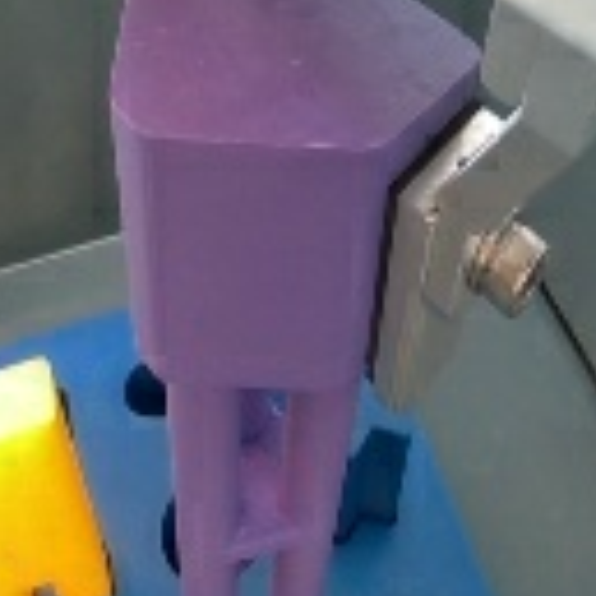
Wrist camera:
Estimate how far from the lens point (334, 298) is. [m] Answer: 0.122 metres.
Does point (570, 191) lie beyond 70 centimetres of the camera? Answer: No.
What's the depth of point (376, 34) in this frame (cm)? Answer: 12.3 centimetres.
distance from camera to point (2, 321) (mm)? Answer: 434 millimetres.
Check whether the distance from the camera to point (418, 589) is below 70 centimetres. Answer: Yes.
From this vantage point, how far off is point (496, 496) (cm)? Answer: 38.3 centimetres.
